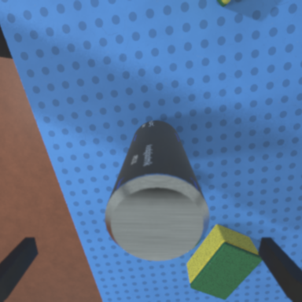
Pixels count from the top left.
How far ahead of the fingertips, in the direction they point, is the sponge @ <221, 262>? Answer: 11.2 centimetres
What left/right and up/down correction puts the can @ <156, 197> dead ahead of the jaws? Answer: right by 0.4 centimetres, up by 1.9 centimetres
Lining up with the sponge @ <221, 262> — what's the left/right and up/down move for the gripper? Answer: right by 8.8 centimetres, down by 13.6 centimetres
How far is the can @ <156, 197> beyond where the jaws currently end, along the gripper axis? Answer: 0.9 centimetres
